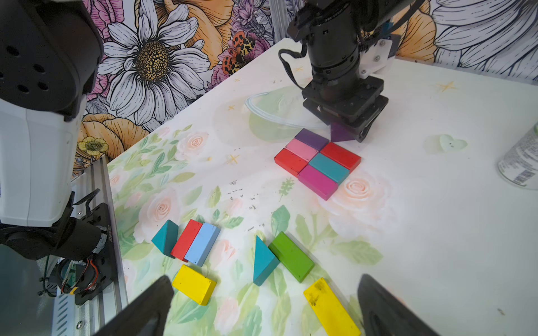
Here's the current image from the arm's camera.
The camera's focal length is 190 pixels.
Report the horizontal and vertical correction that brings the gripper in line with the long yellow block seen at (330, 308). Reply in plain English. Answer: Needs 7.3 cm to the right and 12.9 cm down to point at the long yellow block seen at (330, 308).
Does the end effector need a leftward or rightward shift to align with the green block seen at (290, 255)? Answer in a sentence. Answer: The answer is right.
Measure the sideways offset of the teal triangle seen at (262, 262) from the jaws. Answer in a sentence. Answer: That's 0.4 cm to the left.
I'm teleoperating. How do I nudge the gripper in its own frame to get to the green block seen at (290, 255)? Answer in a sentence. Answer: The hand-frame displacement from the fingertips to the green block seen at (290, 255) is 3.4 cm to the right, 11.4 cm down and 11.8 cm forward.
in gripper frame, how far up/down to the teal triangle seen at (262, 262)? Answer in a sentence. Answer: In the tool frame, the vertical correction needed to align with the teal triangle seen at (262, 262) is 11.4 cm down.
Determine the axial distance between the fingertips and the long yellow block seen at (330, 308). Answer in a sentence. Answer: The long yellow block seen at (330, 308) is 6.4 cm ahead.
